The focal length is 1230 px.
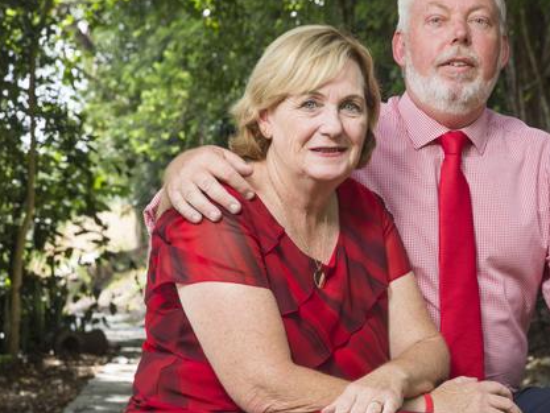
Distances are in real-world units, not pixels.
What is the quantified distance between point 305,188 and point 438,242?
654mm

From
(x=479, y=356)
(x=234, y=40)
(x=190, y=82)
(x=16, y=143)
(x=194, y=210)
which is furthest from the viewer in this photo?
(x=190, y=82)

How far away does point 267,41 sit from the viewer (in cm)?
1134

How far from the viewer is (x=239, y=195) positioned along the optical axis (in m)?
2.72

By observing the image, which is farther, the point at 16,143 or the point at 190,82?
the point at 190,82

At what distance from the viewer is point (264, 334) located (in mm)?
2537

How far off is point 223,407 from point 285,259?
0.35 metres

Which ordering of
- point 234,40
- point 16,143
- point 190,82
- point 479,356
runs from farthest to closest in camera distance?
point 190,82 > point 234,40 > point 16,143 > point 479,356

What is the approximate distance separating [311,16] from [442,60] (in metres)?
6.95

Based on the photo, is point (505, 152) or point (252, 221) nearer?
point (252, 221)

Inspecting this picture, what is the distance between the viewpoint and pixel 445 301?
3.23 metres

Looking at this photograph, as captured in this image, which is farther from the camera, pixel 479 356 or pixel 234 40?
pixel 234 40

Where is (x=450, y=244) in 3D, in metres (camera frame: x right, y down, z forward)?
(0.47, 0.10, 3.25)

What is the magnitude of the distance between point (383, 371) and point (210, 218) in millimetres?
491

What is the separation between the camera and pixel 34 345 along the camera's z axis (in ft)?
32.0

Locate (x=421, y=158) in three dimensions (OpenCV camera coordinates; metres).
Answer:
(0.41, -0.13, 3.39)

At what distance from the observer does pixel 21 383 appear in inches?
338

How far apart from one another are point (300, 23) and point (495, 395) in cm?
832

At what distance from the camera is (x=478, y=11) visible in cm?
333

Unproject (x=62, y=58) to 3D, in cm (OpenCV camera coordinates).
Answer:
(-158, -110, 924)

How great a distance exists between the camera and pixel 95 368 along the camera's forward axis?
30.6 ft

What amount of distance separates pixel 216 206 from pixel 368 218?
0.45 metres

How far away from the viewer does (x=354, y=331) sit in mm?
2771
